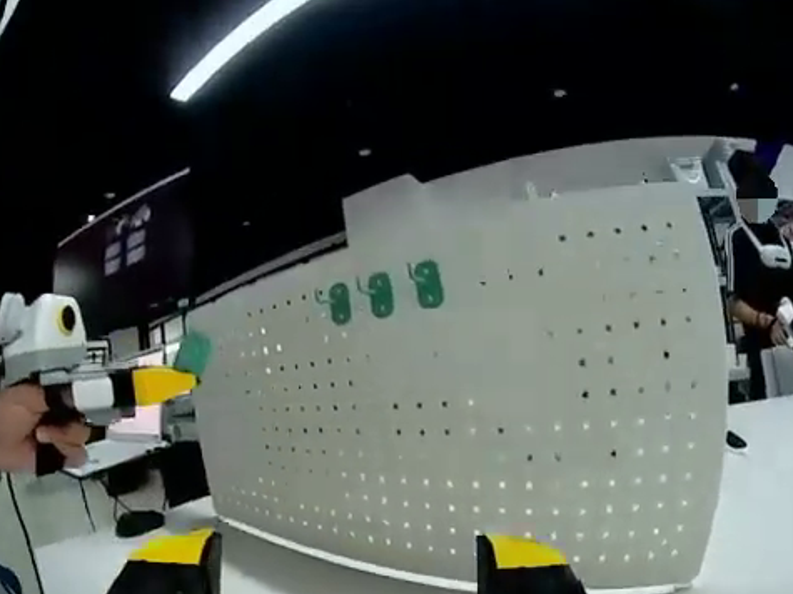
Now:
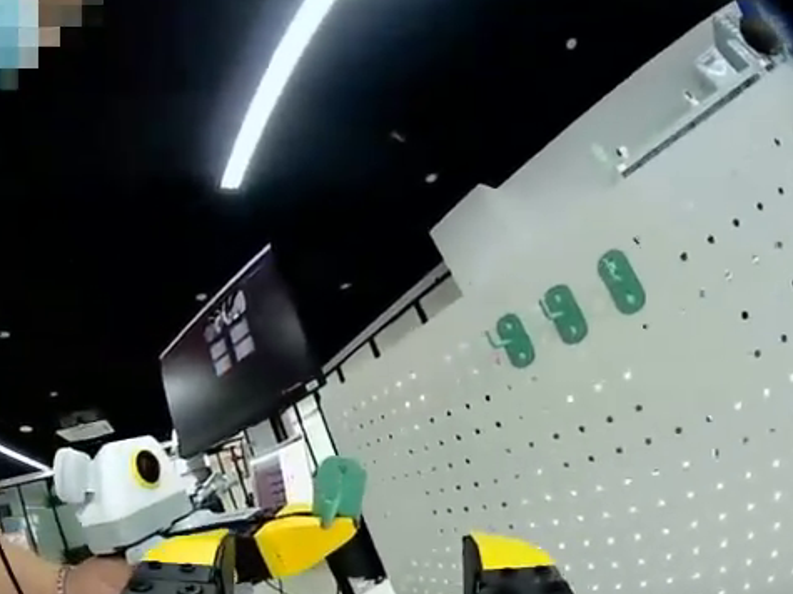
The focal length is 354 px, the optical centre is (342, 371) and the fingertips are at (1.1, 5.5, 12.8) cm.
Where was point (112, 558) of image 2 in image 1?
[30, 383]
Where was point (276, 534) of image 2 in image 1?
[146, 375]
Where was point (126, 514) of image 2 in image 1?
[46, 348]
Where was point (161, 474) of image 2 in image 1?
[74, 327]
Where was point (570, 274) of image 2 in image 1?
[393, 267]
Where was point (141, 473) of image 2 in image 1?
[63, 321]
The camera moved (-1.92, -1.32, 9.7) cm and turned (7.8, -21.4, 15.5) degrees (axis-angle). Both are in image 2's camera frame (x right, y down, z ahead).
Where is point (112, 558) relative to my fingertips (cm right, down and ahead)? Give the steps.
Same point in image 1: (30, 383)
Lens distortion: too large to triangulate
Depth ≈ 16.4 cm
Right of the camera ≈ -14.4 cm
Down from the camera ≈ 11.7 cm
Offset = (right, down, depth) − fingertips = (-14.4, 11.7, 16.4) − (1.1, 5.5, 12.8) = (-15.5, 6.2, 3.6) cm
Would the fingertips close on that exact spot? no
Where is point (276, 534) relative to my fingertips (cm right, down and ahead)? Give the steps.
Same point in image 1: (146, 375)
Lens distortion: large, but it mostly cancels out here
With the camera's turn undone = (146, 375) rotated by (-7.8, 21.4, -15.5) degrees = (305, 451)
Shift in y = 451 − 534 = -83 px
Pixels from centre = 451 − 371 = 80 px
Depth = (focal length × move down − pixels from centre × move ahead) ÷ shift = (354 × (-1.32) − 80 × 9.7) ÷ (-83) = (-467.28 − 776) ÷ (-83) = -1243.28 ÷ (-83) = 15.0 cm
Right of the camera ≈ -3.1 cm
Down from the camera ≈ 7.6 cm
Offset = (right, down, depth) − fingertips = (-3.1, 7.6, 15.0) − (1.1, 5.5, 12.8) = (-4.2, 2.1, 2.2) cm
Would the fingertips close on that exact spot? no
